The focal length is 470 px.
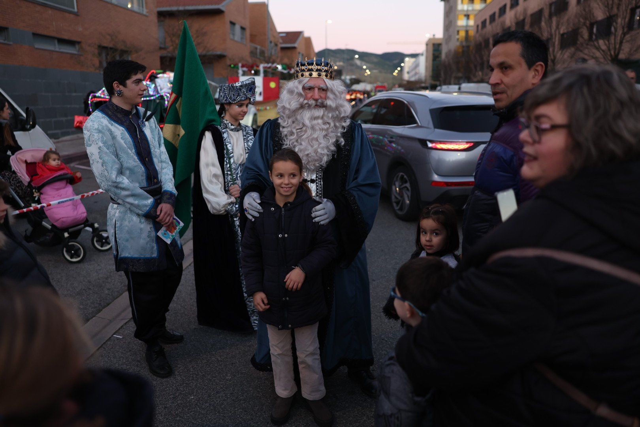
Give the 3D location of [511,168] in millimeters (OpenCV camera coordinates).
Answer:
(769, -180, 1869)

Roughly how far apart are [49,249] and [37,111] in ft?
41.0

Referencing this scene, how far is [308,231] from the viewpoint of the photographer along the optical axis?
7.99 ft

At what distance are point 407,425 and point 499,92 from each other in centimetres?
157

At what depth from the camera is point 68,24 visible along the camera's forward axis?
1758 centimetres

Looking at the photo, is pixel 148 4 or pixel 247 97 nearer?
pixel 247 97

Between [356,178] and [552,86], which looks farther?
[356,178]

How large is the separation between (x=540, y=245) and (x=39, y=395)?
3.49 ft

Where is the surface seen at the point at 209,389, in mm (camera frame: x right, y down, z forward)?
(-706, 1119, 2965)

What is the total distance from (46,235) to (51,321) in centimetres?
526

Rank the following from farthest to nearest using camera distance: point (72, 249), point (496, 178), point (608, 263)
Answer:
point (72, 249) > point (496, 178) > point (608, 263)

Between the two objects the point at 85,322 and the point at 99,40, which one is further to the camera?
the point at 99,40

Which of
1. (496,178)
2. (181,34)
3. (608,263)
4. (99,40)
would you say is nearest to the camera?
(608,263)

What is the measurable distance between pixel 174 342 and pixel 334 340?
1.40 metres

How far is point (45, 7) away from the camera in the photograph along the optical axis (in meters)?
16.3

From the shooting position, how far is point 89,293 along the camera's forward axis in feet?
14.4

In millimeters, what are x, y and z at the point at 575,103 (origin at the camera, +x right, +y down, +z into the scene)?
(585, -251, 1067)

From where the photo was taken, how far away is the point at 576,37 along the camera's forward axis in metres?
25.8

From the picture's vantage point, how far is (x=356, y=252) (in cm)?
275

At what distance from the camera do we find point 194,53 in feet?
11.5

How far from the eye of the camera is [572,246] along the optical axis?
1.02 meters

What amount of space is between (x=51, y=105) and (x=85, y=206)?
1125 centimetres

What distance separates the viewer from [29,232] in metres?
5.84
